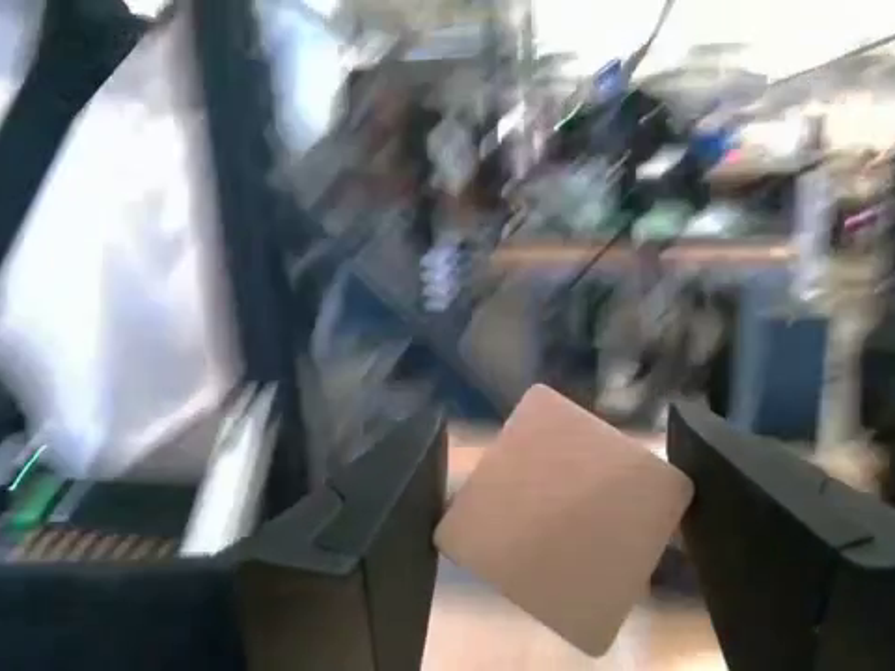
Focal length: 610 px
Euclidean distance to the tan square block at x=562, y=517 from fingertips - 0.9 in
